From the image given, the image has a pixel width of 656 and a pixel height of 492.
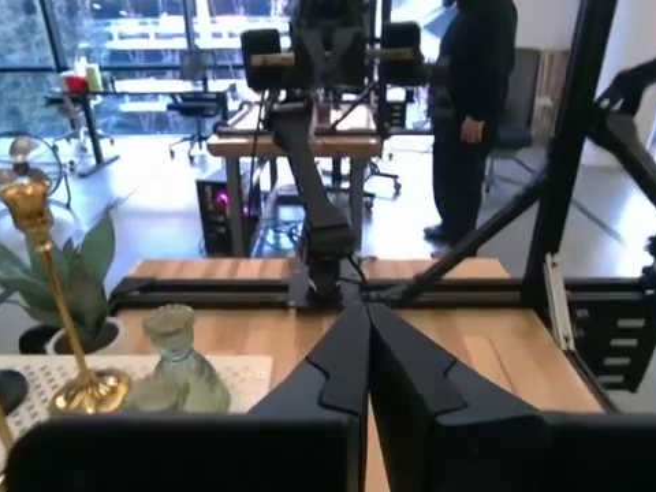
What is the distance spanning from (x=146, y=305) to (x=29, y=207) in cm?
52.9

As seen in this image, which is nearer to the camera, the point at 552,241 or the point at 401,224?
the point at 552,241

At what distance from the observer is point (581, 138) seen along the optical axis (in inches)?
25.85

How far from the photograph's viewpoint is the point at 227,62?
174.82 inches

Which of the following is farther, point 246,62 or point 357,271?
point 357,271

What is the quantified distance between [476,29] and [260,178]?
1.639 metres

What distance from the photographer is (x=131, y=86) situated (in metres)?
4.365

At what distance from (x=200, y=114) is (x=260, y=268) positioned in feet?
12.486

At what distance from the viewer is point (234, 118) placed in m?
2.531

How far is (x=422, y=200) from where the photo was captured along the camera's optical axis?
366.1cm

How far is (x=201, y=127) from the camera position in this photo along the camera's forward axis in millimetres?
4538

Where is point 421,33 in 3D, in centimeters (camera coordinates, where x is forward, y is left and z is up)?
(47.1, -9.9, 22.6)

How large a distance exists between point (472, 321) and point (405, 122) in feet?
5.823

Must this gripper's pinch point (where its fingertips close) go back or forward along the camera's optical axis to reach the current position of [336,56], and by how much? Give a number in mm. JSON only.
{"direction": "forward", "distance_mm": 348}

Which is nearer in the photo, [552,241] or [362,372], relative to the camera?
[362,372]

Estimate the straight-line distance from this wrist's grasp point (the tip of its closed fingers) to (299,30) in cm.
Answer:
43.5

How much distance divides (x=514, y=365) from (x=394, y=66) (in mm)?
462

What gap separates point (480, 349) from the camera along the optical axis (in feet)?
2.270

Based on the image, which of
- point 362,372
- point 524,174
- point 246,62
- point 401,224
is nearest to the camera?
point 362,372

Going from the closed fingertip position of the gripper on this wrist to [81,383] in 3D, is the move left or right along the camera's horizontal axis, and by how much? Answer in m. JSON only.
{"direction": "left", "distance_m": 0.219}

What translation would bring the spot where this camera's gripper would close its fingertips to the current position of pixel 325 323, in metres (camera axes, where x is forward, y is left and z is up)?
(0.650, 0.014, -0.112)

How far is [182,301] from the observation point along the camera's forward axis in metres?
0.796

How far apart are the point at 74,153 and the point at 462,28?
3954mm

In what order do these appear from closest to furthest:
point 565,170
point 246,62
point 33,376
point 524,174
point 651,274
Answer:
point 33,376 → point 246,62 → point 565,170 → point 651,274 → point 524,174

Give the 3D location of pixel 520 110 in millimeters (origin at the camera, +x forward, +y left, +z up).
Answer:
(3545, -1540, 1091)

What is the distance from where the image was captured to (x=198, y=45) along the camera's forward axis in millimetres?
4390

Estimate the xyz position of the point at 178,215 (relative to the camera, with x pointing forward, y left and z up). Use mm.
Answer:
(3479, 1176, 241)
